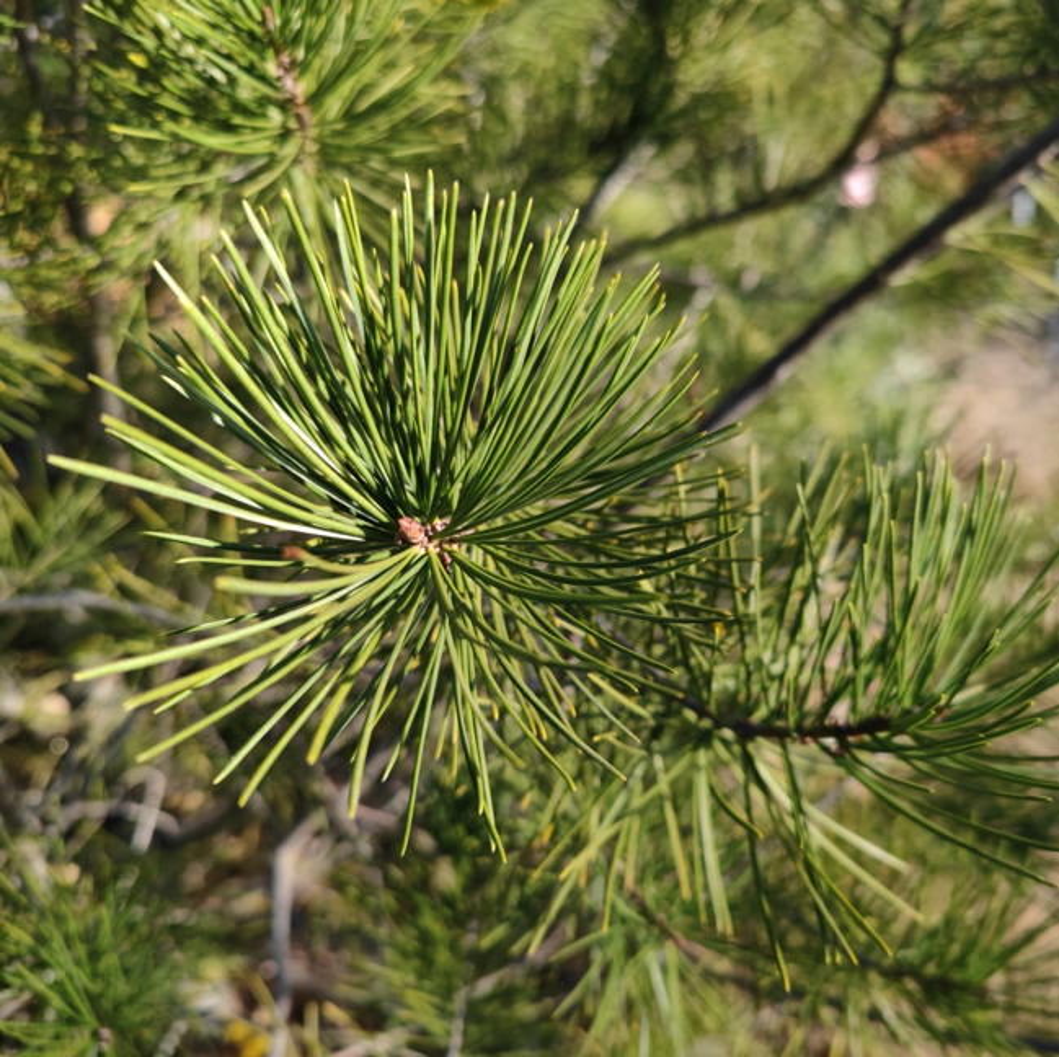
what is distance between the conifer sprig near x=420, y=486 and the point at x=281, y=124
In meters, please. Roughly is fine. Best guess: 0.13 m.
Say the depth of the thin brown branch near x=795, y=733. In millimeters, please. 302 mm, roughly.
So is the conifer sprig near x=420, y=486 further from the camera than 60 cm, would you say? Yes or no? No
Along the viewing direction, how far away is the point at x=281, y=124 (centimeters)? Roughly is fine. 33 cm, roughly.
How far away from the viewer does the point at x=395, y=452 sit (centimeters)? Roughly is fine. The point at x=395, y=452 sits about 26 cm away.
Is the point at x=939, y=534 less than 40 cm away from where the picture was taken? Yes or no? Yes
